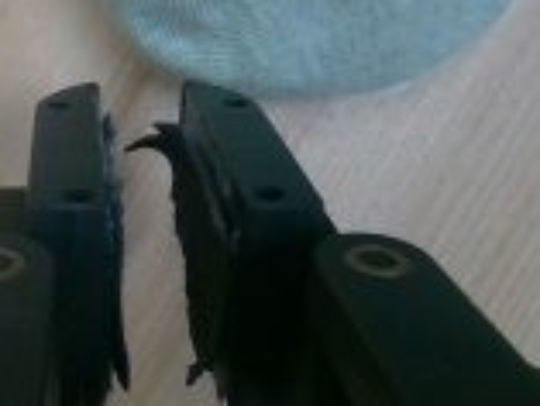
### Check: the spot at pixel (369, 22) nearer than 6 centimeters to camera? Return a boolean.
False

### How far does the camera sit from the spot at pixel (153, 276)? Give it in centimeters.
Close to 12.3 centimeters.

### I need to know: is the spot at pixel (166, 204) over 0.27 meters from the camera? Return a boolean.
False

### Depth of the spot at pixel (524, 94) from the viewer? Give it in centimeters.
14.2 centimeters.

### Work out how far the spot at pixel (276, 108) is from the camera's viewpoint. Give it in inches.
5.0 inches, roughly.

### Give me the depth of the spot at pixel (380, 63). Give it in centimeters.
Roughly 12.7 centimeters from the viewpoint.

